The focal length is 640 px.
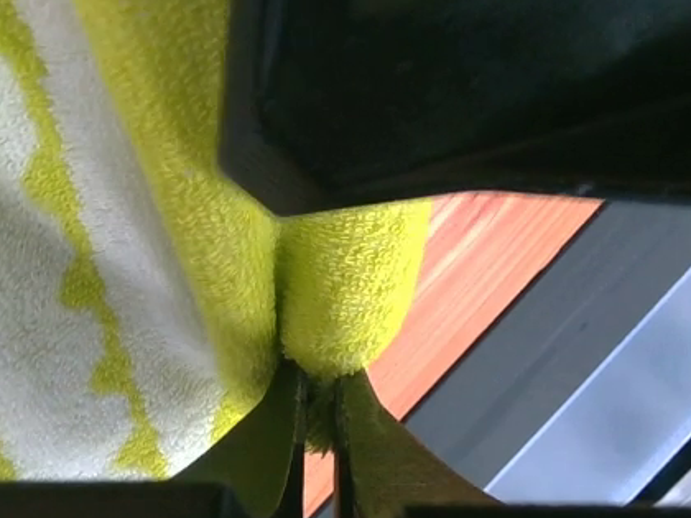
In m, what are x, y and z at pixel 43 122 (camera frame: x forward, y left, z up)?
(0.097, 0.046, 0.021)

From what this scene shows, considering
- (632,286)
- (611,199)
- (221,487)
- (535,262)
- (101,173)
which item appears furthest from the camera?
(632,286)

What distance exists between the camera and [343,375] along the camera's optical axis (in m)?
0.126

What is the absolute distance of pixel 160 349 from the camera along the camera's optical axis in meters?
0.139

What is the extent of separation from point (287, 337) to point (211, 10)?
0.210 feet

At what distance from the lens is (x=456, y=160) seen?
5.8 cm

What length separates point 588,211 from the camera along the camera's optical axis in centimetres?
23.3

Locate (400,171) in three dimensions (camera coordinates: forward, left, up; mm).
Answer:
(61, -5, 8)

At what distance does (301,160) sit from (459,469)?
257mm

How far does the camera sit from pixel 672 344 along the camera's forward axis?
39.8 centimetres

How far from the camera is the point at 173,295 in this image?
0.428ft

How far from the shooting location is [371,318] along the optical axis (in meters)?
0.122

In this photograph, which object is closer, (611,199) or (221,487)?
(221,487)

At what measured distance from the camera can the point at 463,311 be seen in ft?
0.714

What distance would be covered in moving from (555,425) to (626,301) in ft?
0.268

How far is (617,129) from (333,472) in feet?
0.175

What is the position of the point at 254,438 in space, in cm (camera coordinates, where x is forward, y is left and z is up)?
(9.3, 1.3, -2.6)

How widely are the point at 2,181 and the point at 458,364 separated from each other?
0.582 ft

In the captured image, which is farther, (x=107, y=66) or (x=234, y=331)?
(x=234, y=331)

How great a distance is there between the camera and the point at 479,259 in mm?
205

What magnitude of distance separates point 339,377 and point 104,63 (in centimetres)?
7.0

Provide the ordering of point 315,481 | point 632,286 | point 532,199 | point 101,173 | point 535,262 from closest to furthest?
point 315,481, point 101,173, point 532,199, point 535,262, point 632,286

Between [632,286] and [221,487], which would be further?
[632,286]
